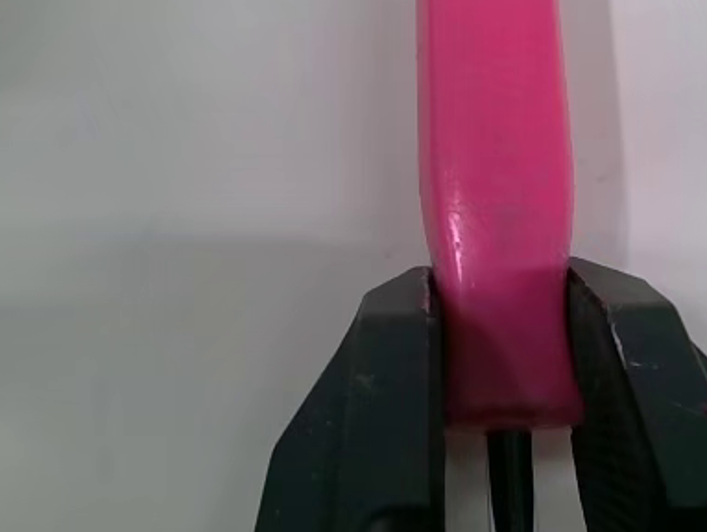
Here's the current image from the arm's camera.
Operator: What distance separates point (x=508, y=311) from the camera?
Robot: 8 centimeters.
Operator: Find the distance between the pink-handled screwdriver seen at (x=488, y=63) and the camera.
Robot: 9 centimeters.
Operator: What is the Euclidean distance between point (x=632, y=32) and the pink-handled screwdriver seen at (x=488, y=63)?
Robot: 3 centimeters.
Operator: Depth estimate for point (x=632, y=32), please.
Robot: 11 centimeters.
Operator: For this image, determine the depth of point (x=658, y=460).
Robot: 6 centimeters.
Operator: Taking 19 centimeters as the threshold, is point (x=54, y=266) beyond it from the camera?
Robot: Nope.
